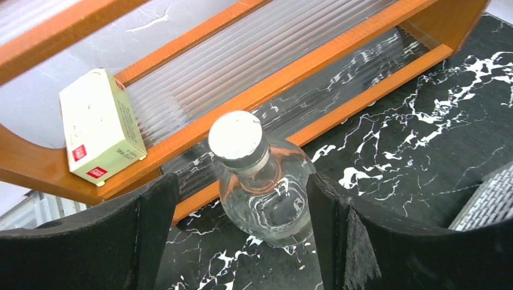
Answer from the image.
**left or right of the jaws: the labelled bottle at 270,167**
right

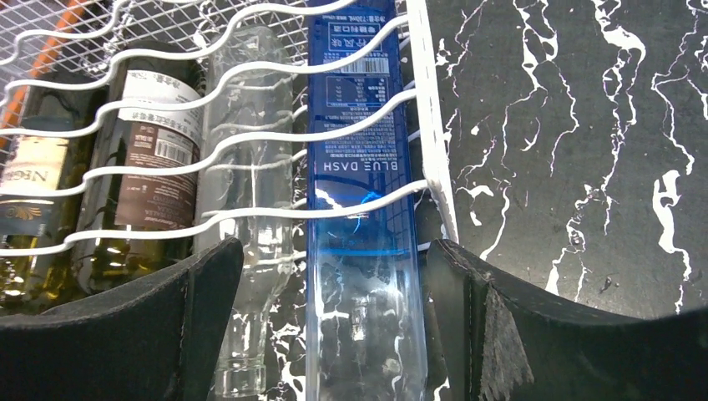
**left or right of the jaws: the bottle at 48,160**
left

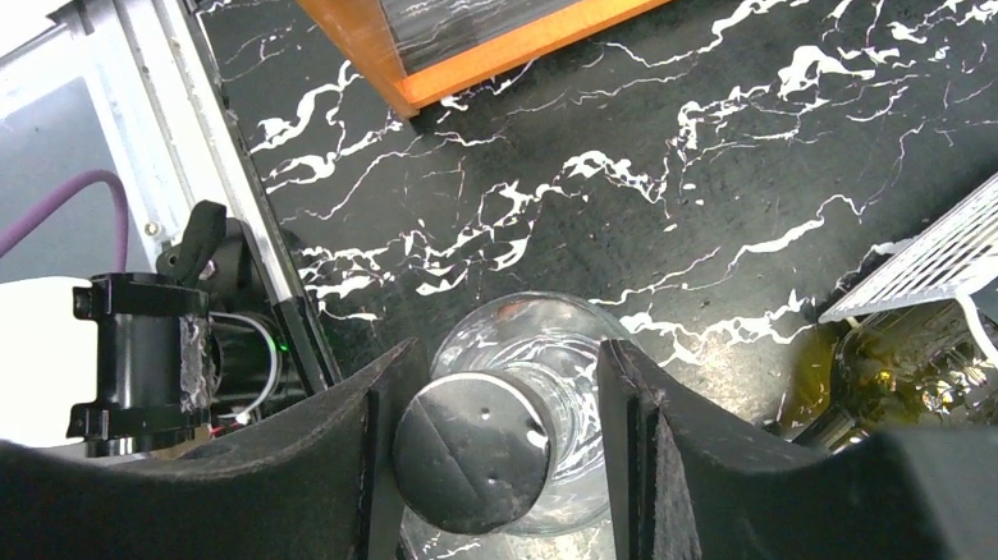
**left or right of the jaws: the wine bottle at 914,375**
right

